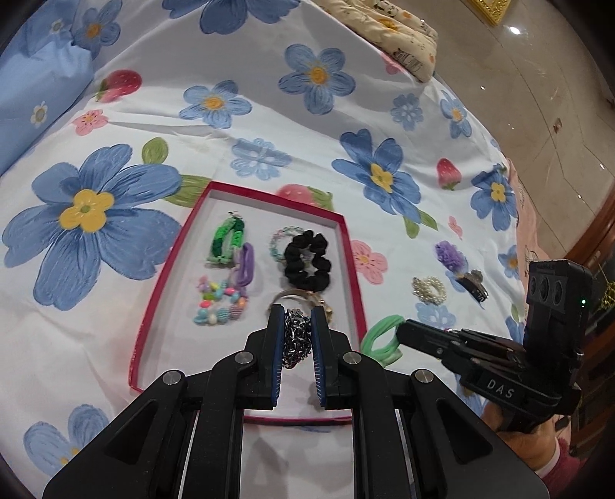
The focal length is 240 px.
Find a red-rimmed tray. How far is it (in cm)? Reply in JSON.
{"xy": [169, 342], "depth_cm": 18.2}
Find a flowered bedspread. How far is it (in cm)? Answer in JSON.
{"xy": [257, 94], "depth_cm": 41.3}
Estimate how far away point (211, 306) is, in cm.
21.8
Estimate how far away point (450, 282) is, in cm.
40.6
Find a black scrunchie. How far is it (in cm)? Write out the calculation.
Position in the image: (317, 283)
Opposite edges: (285, 261), (329, 261)
Apparent size = 329 - 285 = 44 px
Real size ≈ 5.4 cm
Distance from the camera = focal length · real size / apparent size = 240 · 5.4 / 44 = 29.5 cm
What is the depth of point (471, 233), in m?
0.632
